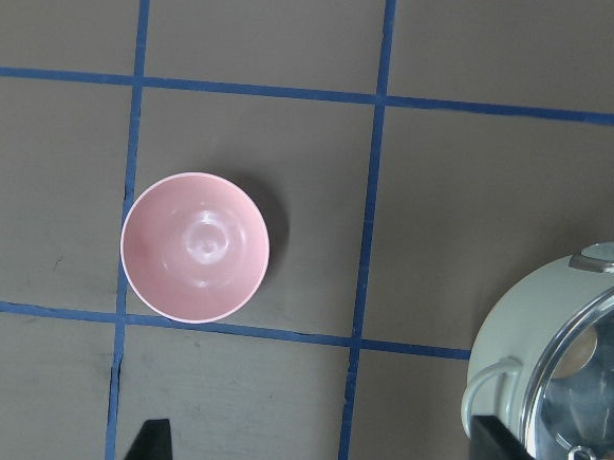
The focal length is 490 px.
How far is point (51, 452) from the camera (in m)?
0.513
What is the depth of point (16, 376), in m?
0.511
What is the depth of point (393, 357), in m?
0.482
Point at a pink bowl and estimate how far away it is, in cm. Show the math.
Position in the image: (194, 238)
Opposite edges: (194, 172), (194, 322)
Span in the image = 322 - 172 = 150 px
Real span ~ 13.3 cm
Depth = focal length * real span / span in the image = 490 * 13.3 / 150 = 43.4 cm
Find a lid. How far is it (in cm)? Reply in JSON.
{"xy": [568, 410], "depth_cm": 43.5}
